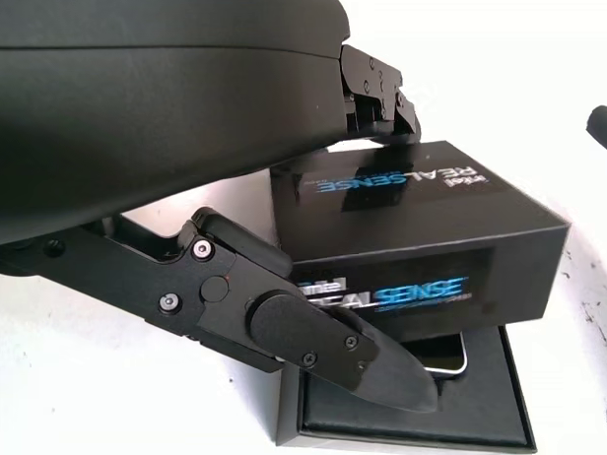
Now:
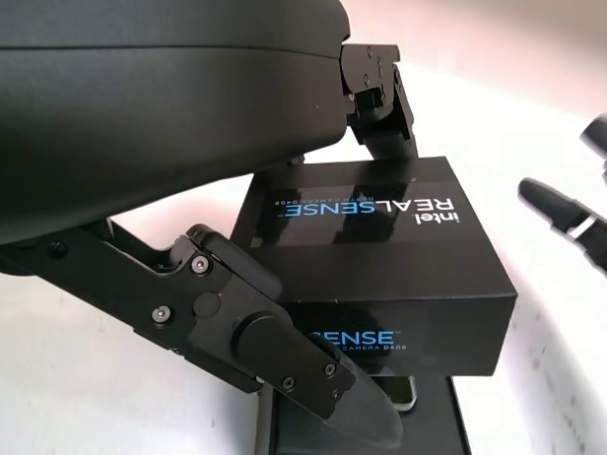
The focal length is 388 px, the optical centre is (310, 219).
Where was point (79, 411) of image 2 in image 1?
[86, 366]
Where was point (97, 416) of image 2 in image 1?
[105, 371]
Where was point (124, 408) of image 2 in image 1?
[135, 364]
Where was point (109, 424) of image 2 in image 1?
[119, 381]
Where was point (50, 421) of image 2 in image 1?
[56, 375]
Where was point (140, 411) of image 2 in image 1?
[152, 367]
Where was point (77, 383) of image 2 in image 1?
[83, 336]
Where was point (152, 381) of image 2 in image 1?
[164, 336]
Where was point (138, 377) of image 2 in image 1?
[149, 331]
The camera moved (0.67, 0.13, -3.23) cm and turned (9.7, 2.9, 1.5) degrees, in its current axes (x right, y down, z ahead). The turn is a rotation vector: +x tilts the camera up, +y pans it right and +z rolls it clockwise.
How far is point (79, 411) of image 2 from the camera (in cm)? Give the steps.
Match in image 1: (86, 366)
Lens distortion: small
Corrected for the turn = (86, 366) rotated by (-9.7, -2.9, -1.5) degrees = (43, 461)
Parallax in y = 461 - 411 = 50 px
Pixels from centre = 461 - 219 = 242 px
Depth = (focal length · move down - pixels from centre · move ahead) / parallax = (388 · 0.13 - 242 · (-3.23)) / 50 = (50.44 - (-781.66)) / 50 = 832.1 / 50 = 16.6 cm
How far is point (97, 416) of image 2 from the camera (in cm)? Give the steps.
Match in image 1: (105, 371)
Lens distortion: small
Corrected for the turn = (105, 371) rotated by (-9.7, -2.9, -1.5) degrees = (64, 466)
Parallax in y = 466 - 416 = 50 px
Pixels from centre = 466 - 219 = 247 px
Depth = (focal length · move down - pixels from centre · move ahead) / parallax = (388 · 0.13 - 247 · (-3.23)) / 50 = (50.44 - (-797.81)) / 50 = 848.25 / 50 = 17.0 cm
